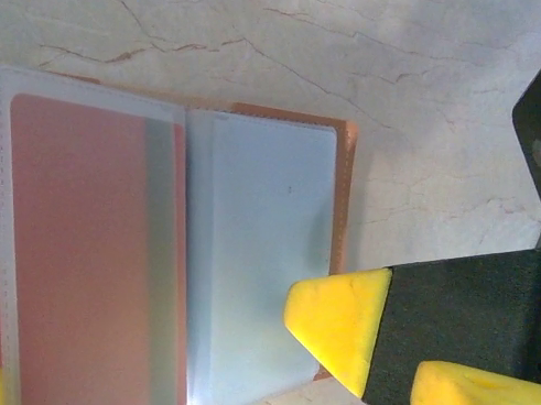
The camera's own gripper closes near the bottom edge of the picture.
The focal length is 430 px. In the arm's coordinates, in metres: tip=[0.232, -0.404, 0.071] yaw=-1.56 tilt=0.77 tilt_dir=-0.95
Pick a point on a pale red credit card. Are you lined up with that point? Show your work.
Pale red credit card: pixel (83, 289)
Going straight down, the gripper lands at: (155, 352)
Gap right in the picture ≈ -0.022 m
Gap up in the picture ≈ 0.020 m
Picture right, in the arm's axes = (cos(yaw), sin(yaw)) = (cos(-1.56), sin(-1.56)) = (0.011, -1.000)
Picture up, in the arm's axes = (-sin(yaw), cos(yaw)) = (1.000, 0.011)
Move = gap right × picture right + gap up × picture up = -0.022 × (0.011, -1.000) + 0.020 × (1.000, 0.011) = (0.020, 0.022) m
New position = tip + move = (0.232, -0.404) + (0.020, 0.022) = (0.252, -0.382) m
Distance to move = √(0.020² + 0.022²) = 0.030 m
Lined up (within 0.02 m)? 0.030 ≥ 0.02, so no
